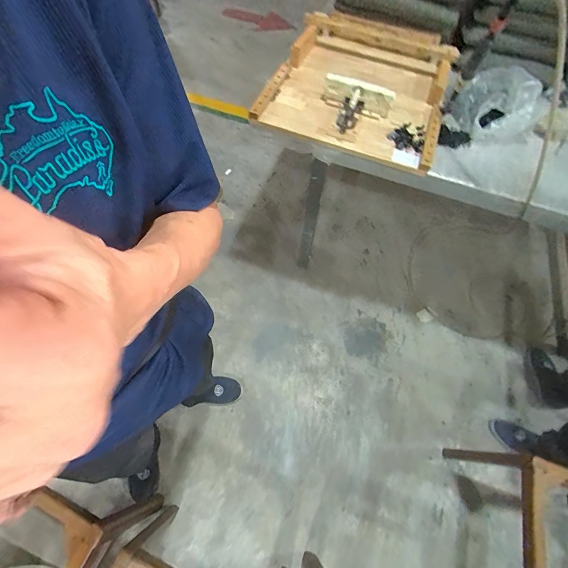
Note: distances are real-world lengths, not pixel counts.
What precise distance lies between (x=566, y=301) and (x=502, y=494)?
0.94m

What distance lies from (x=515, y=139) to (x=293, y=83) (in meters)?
0.71

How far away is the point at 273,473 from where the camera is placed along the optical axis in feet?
3.75

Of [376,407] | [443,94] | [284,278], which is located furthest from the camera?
[284,278]

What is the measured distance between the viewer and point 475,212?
5.460ft

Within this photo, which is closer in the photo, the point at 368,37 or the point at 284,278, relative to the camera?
the point at 368,37

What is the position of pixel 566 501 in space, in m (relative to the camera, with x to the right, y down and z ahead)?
(1.027, 0.789, 1.118)

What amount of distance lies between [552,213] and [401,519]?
107.5 cm

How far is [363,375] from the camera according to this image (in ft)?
4.32

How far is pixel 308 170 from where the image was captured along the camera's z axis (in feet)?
5.45

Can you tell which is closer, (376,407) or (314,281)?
(376,407)

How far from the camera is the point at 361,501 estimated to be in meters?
1.09

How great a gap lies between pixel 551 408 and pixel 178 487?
4.906 ft

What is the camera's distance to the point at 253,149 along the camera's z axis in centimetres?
178.9

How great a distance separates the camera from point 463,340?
138.4cm

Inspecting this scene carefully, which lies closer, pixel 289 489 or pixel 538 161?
pixel 538 161

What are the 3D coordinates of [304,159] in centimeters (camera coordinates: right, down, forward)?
(10.9, -66.0, 163.6)

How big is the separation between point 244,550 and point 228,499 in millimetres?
161

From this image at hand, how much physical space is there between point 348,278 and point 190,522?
3.837 feet

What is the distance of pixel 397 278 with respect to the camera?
1.53m

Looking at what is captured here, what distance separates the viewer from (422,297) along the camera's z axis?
4.827 ft

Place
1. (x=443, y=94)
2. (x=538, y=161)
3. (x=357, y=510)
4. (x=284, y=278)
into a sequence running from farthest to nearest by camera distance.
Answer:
(x=284, y=278) > (x=357, y=510) > (x=443, y=94) > (x=538, y=161)

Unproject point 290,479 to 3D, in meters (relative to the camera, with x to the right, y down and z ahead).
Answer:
(0.023, 0.722, 1.136)
